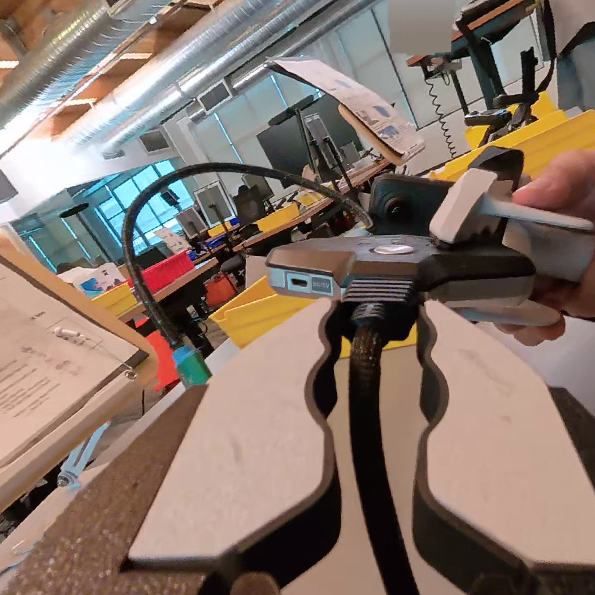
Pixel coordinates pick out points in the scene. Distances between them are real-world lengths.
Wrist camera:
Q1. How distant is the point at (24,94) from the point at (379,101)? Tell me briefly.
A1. About 175.3 in.

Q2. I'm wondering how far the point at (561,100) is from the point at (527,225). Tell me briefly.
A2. 128.9 in

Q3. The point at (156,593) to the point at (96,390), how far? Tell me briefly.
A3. Best guess: 18.9 in.

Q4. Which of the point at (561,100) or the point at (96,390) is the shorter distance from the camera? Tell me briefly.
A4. The point at (96,390), it seems.

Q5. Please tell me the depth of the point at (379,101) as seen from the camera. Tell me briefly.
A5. Close to 58.5 in.

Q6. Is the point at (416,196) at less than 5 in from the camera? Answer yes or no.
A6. No

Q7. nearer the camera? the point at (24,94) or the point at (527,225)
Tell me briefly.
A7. The point at (527,225).

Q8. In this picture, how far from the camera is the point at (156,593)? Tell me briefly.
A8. 2.3 in, roughly.

